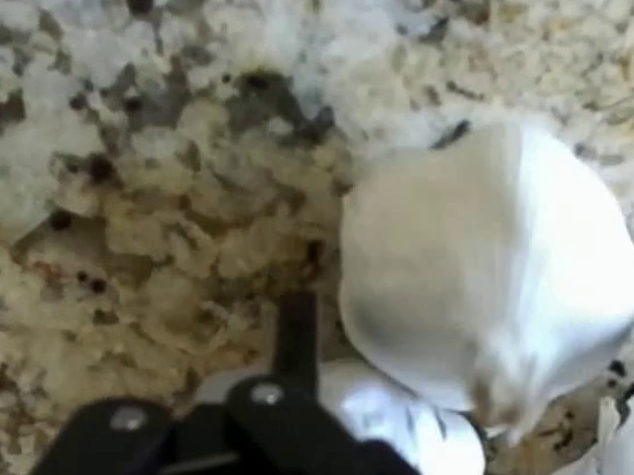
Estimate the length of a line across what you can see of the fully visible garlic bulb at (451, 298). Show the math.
Actual span ≈ 5.6 cm
Edge pixels: (372, 366), (596, 175)
Span in pixels = sqrt((596 - 372)^2 + (366 - 175)^2) = 294 px
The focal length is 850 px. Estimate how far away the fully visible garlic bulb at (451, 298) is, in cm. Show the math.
Depth = focal length * actual span / span in pixels = 850 * 5.6 / 294 = 16.2 cm
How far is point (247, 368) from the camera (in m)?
0.200
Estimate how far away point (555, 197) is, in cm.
15.3
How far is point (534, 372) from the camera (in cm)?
15.0
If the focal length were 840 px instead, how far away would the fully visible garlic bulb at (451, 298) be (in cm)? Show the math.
Depth = focal length * actual span / span in pixels = 840 * 5.6 / 294 = 16.0 cm
